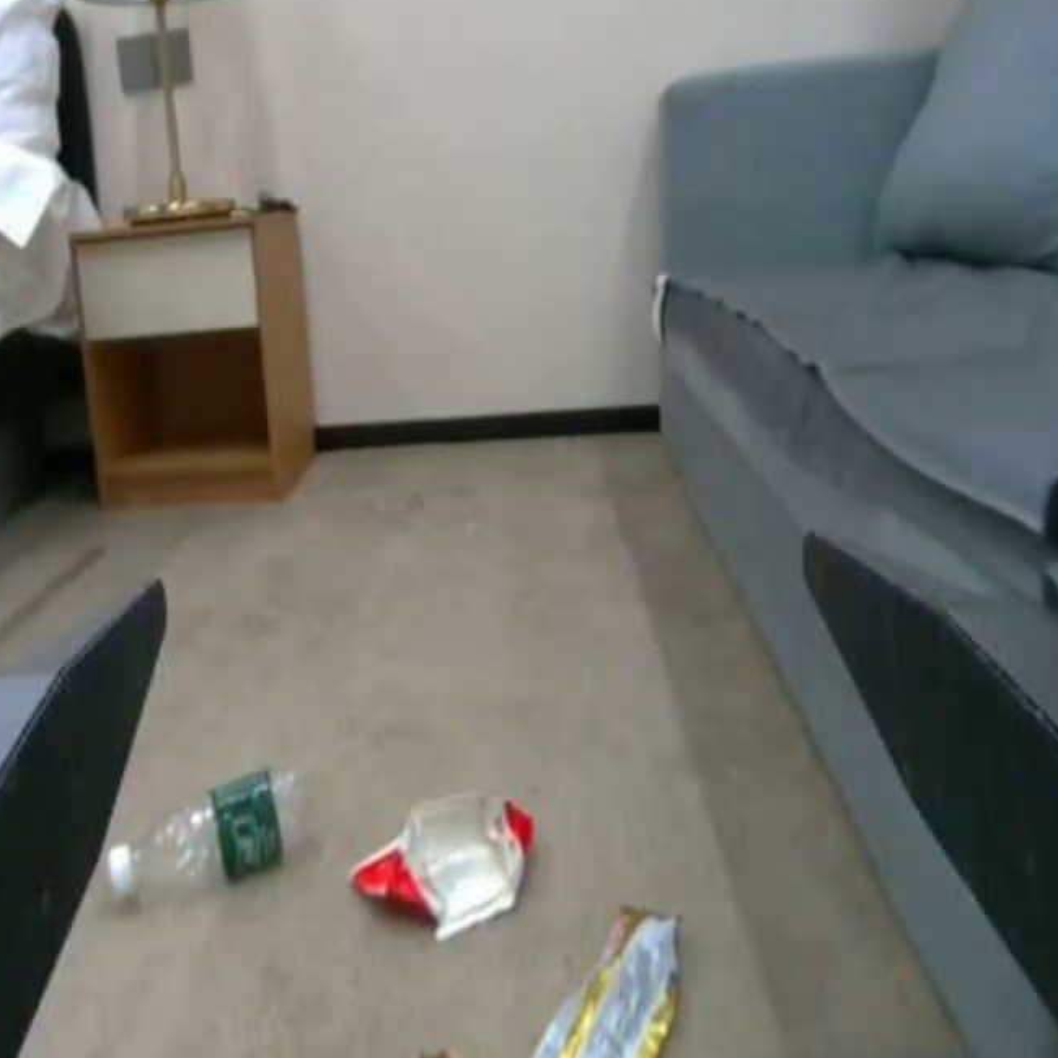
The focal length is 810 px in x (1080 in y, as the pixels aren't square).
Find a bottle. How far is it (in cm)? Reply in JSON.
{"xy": [230, 837], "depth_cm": 70.0}
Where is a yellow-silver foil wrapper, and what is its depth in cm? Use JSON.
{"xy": [612, 1024], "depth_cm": 54.1}
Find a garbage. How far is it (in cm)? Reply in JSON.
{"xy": [454, 866], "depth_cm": 66.8}
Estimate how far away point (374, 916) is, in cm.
66.6
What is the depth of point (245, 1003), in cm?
60.3
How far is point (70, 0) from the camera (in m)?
1.81
